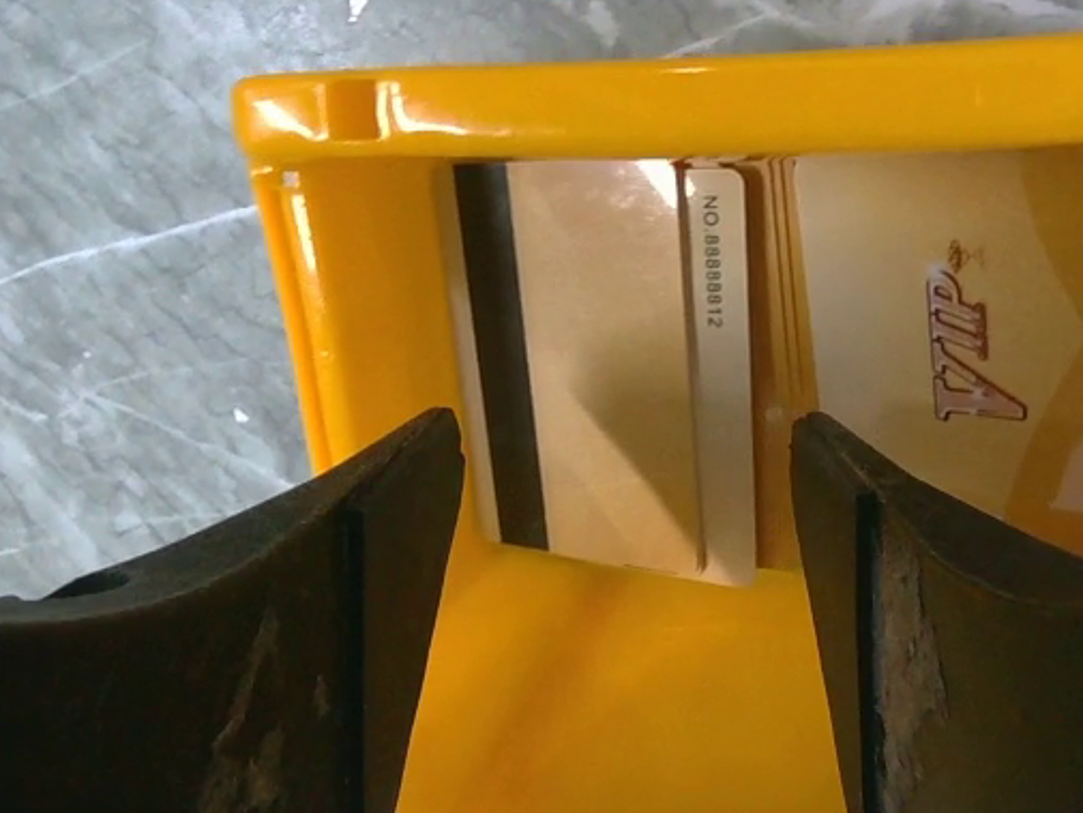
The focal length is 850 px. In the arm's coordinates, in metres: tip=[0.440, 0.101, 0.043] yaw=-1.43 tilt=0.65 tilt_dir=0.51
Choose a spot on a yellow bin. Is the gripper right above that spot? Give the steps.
Yellow bin: at (605, 702)
Where the gripper would land: (668, 379)
Gap right in the picture ~ -0.003 m
Gap up in the picture ~ -0.052 m
Picture right, in the arm's axes = (cos(yaw), sin(yaw)) = (cos(-1.43), sin(-1.43)) = (0.140, -0.990)
Picture up, in the arm's axes = (-sin(yaw), cos(yaw)) = (0.990, 0.140)
Move = gap right * picture right + gap up * picture up = -0.003 * (0.140, -0.990) + (-0.052) * (0.990, 0.140) = (-0.052, -0.004) m
Goal = tip + move = (0.440, 0.101) + (-0.052, -0.004) = (0.388, 0.097) m
Distance to move = sqrt((-0.052)**2 + (-0.004)**2) = 0.052 m
Lined up (within 0.02 m)? 0.052 >= 0.02, so no
